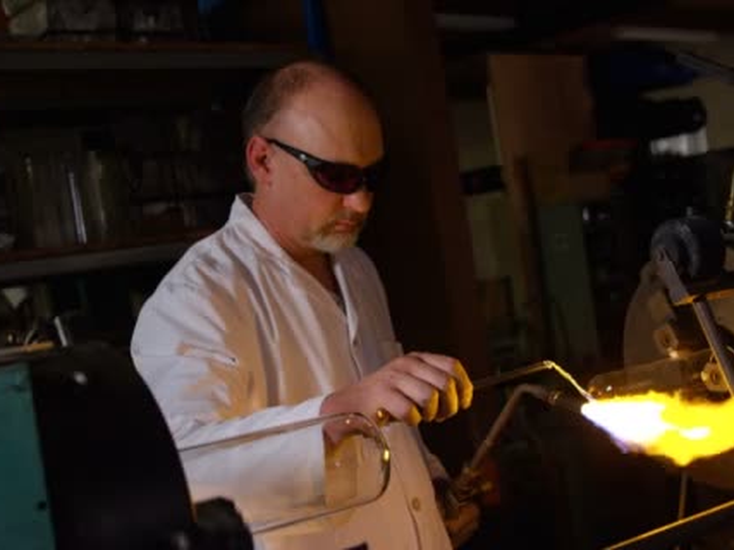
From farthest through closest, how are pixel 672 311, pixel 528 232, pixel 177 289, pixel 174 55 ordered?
pixel 528 232 > pixel 174 55 > pixel 177 289 > pixel 672 311

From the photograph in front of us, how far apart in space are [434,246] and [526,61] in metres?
1.97

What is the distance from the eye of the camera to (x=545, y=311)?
3.56m

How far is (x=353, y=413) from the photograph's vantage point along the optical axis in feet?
3.31

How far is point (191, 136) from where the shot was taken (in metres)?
2.44

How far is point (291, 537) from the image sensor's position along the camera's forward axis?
1.34 m

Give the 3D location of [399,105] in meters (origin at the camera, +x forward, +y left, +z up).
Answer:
(2.41, -0.08, 0.44)

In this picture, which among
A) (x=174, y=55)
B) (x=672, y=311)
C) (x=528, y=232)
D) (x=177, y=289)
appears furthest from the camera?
(x=528, y=232)

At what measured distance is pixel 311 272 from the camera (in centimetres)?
163

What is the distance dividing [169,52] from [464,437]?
121 cm

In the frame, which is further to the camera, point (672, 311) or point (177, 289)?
point (177, 289)

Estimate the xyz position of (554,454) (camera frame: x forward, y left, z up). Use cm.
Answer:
(250, -51, -49)

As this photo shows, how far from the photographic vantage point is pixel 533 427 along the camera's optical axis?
2.55m

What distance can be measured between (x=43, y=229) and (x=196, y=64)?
0.53 m

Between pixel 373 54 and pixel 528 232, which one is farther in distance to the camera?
pixel 528 232

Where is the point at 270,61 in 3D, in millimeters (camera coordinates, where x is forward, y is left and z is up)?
(2362, 241, 539)

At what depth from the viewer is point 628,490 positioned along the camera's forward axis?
2.61m

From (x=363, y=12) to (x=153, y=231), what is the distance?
30.4 inches

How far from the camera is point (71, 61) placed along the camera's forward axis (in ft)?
6.89

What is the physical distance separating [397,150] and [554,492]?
1.02 metres

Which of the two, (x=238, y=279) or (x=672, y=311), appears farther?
(x=238, y=279)

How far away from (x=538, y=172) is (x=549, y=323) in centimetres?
68

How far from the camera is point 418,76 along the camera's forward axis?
2.33 meters
